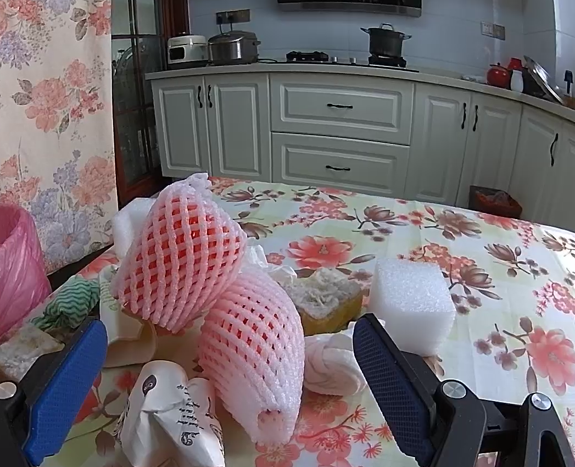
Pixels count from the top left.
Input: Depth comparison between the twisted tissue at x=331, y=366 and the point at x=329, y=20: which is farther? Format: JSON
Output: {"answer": "point at x=329, y=20"}
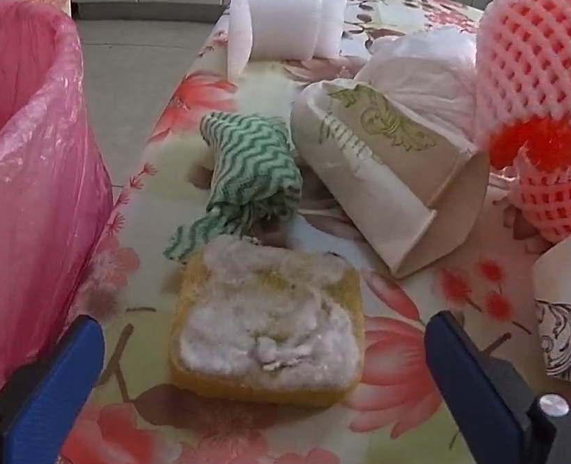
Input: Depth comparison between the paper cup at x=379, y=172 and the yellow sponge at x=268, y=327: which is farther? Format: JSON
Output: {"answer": "paper cup"}
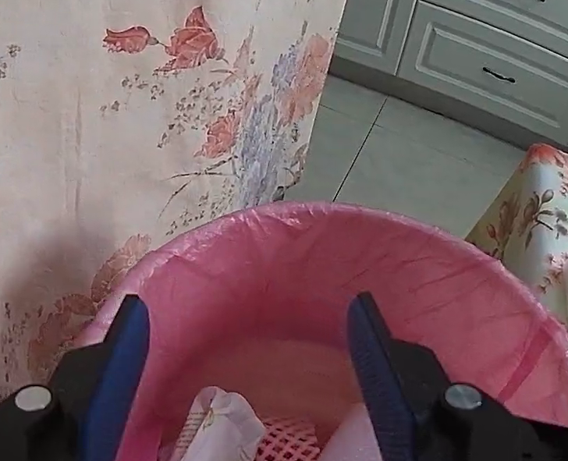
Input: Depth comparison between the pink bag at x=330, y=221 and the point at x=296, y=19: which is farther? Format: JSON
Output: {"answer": "point at x=296, y=19"}
